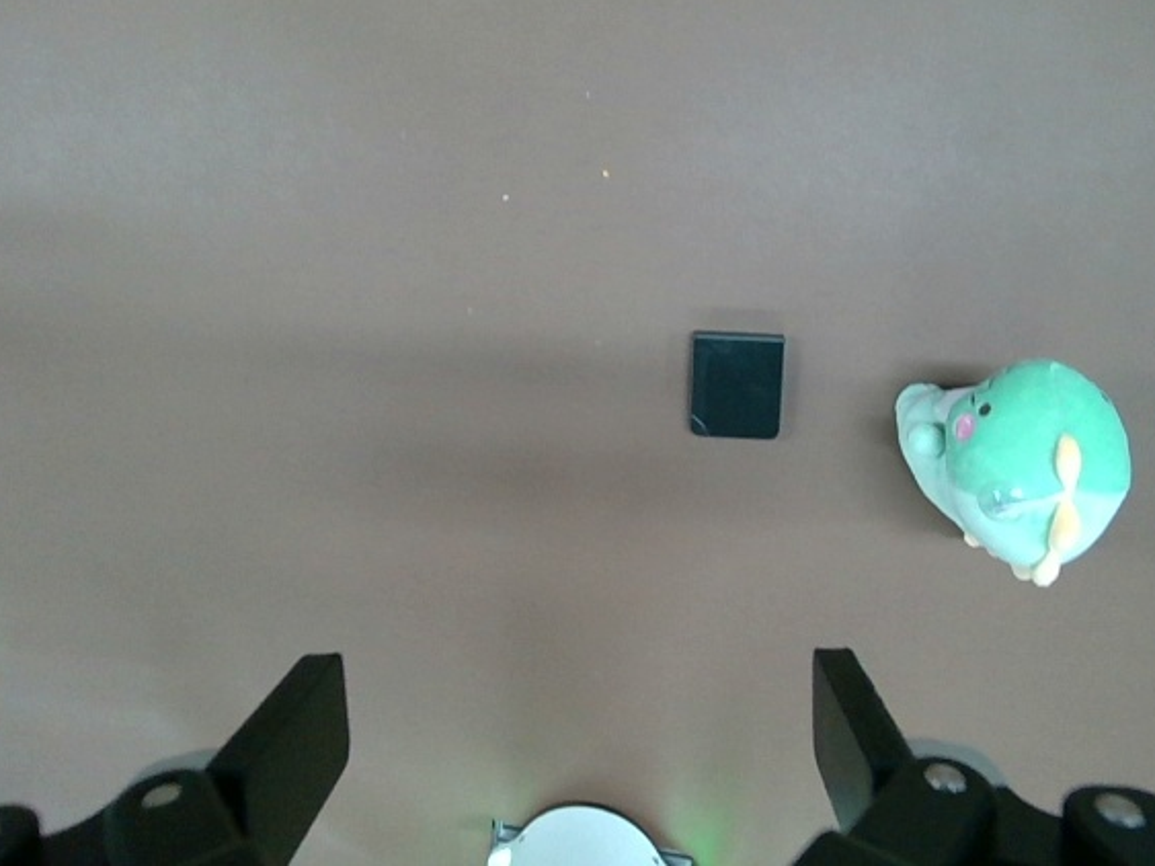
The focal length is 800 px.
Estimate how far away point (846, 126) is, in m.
0.593
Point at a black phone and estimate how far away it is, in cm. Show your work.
Pixel: (737, 384)
Endpoints: (733, 438), (738, 334)
Span in pixels = sqrt((738 - 733)^2 + (438 - 334)^2) = 104 px
Physical span: about 8.4 cm
Distance from the camera = focal length * physical span / span in pixels = 800 * 8.4 / 104 = 64.6 cm
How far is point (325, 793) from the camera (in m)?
0.137
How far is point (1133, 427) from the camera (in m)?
0.602
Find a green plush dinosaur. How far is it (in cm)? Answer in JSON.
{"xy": [1018, 462], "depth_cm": 45.2}
